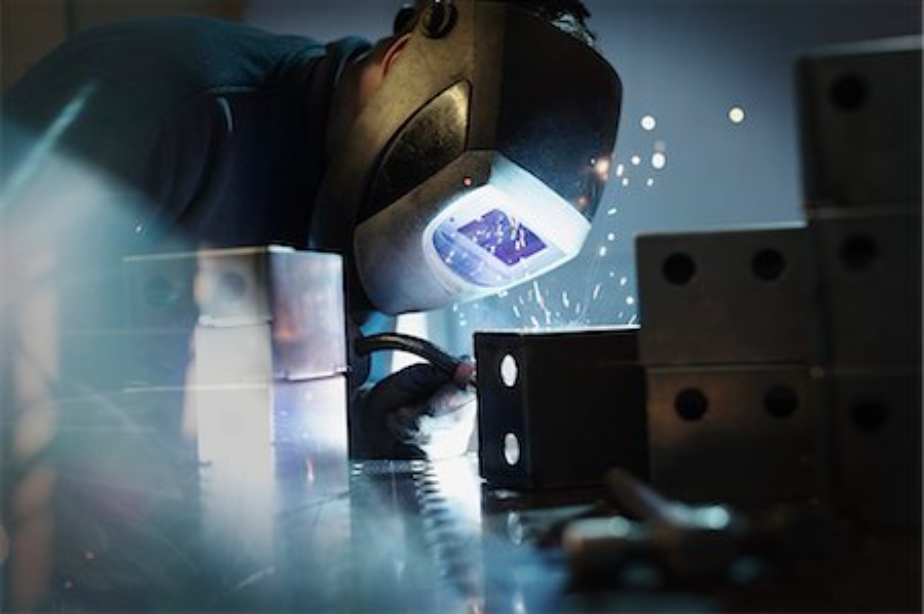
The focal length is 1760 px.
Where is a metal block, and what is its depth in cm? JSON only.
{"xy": [247, 304], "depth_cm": 116.1}
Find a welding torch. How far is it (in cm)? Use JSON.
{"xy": [419, 350], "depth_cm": 158.2}
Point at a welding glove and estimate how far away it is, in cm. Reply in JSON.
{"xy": [413, 415], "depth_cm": 158.8}
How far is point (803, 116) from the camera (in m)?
1.041
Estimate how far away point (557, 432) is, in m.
1.254
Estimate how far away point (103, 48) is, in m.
1.583
